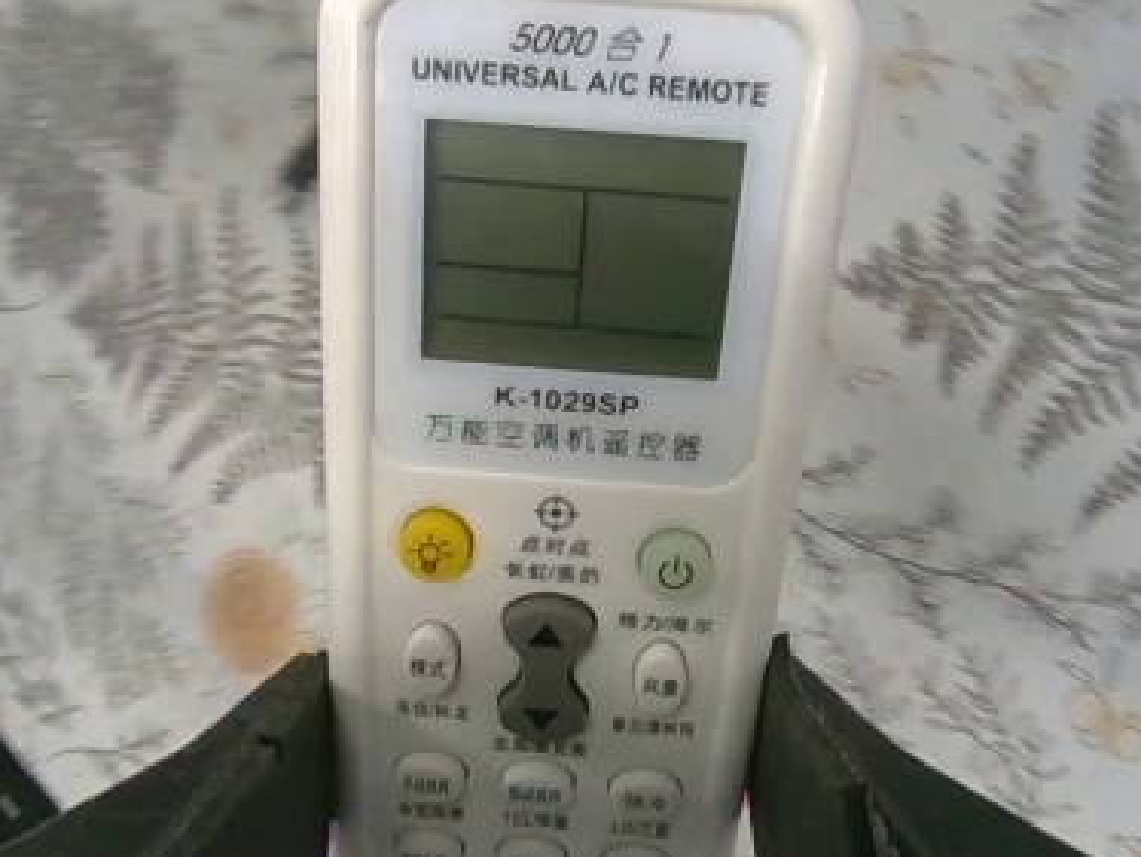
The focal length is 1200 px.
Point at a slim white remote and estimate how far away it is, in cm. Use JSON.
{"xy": [590, 129], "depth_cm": 10.8}
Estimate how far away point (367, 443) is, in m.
0.122
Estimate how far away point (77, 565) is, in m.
0.432
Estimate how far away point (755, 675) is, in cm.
13.3
